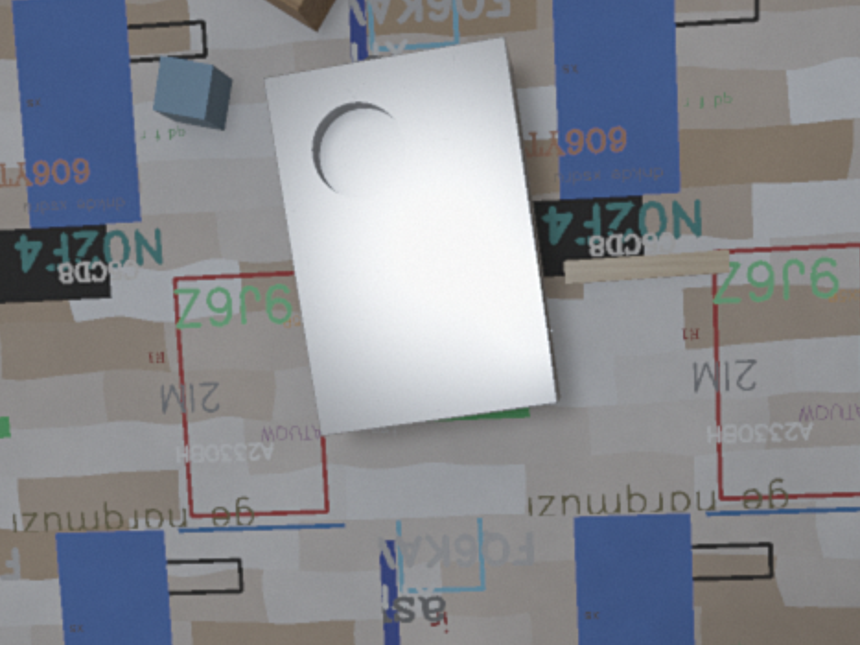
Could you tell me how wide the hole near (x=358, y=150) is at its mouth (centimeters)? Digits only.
3.8

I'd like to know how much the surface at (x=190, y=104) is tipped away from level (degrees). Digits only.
0

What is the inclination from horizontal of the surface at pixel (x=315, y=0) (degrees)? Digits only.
89

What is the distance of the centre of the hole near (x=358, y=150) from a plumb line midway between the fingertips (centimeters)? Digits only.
14.8

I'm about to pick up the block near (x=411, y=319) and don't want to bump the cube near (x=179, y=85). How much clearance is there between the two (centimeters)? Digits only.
2.8

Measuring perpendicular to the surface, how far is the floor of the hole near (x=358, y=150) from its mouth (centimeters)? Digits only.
1.2

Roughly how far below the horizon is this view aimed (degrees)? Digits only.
81

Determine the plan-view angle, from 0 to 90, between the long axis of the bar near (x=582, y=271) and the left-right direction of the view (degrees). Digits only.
4

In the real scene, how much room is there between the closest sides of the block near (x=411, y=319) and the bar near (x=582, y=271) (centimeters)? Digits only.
0.9

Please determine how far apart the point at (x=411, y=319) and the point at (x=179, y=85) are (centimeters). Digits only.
14.0

